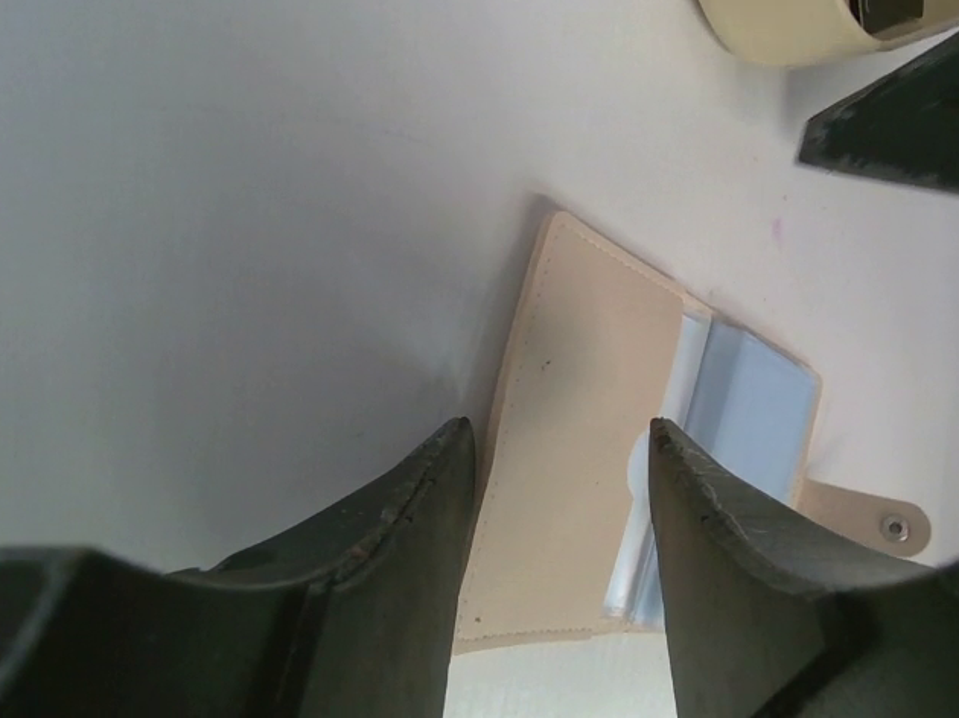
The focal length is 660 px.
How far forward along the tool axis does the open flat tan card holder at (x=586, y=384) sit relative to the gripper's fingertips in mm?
27mm
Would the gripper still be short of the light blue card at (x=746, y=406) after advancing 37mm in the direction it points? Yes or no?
yes
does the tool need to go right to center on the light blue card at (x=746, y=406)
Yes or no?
yes
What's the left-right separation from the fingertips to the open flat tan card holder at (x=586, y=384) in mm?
8mm to the right
